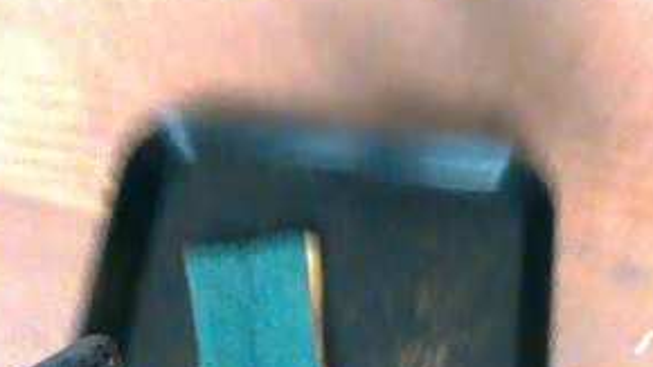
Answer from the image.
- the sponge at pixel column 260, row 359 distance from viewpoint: 0.310 m
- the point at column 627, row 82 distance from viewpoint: 0.363 m
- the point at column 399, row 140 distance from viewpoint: 0.353 m
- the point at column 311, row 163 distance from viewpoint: 0.361 m
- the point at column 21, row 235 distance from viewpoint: 0.364 m
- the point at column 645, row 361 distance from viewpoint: 0.323 m
